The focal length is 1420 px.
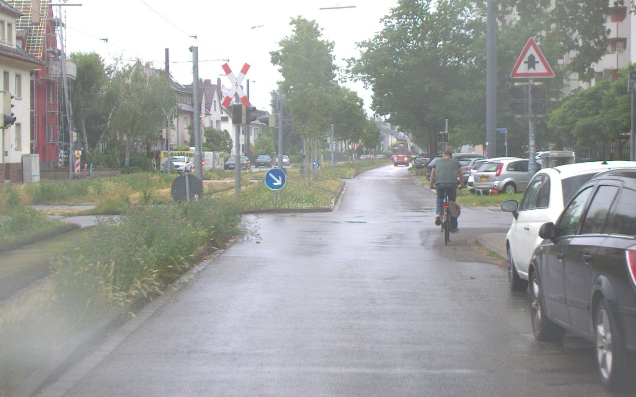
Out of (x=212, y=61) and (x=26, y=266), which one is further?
(x=212, y=61)

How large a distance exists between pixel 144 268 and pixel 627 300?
6.41 m

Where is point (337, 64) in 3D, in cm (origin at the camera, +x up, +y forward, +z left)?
(489, 5186, -70)

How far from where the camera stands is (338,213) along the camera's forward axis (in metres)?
39.3

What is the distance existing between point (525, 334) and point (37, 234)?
564 inches

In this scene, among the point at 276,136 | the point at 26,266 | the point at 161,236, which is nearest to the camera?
the point at 161,236

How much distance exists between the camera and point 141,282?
14290mm

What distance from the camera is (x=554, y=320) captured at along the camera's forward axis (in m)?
12.0

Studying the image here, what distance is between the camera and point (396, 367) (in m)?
10.3

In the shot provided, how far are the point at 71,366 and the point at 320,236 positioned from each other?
1161 inches

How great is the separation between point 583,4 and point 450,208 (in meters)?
5.46

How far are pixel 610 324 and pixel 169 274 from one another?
7475 millimetres

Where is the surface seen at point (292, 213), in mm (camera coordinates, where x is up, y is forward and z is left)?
(-412, 39164, 692)

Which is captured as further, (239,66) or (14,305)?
(239,66)

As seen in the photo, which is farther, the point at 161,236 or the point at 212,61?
the point at 212,61

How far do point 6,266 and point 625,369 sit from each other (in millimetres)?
10729

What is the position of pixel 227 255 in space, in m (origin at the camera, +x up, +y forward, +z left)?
(-0.84, 21.28, 1.35)

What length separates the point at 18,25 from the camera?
76.8 metres

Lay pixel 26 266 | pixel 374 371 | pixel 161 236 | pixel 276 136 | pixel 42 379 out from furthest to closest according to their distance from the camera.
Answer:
pixel 276 136, pixel 26 266, pixel 161 236, pixel 374 371, pixel 42 379

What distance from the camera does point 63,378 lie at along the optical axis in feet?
31.8

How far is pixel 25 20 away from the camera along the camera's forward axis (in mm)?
78262

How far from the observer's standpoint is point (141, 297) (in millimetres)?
13932

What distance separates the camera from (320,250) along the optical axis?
39.3m
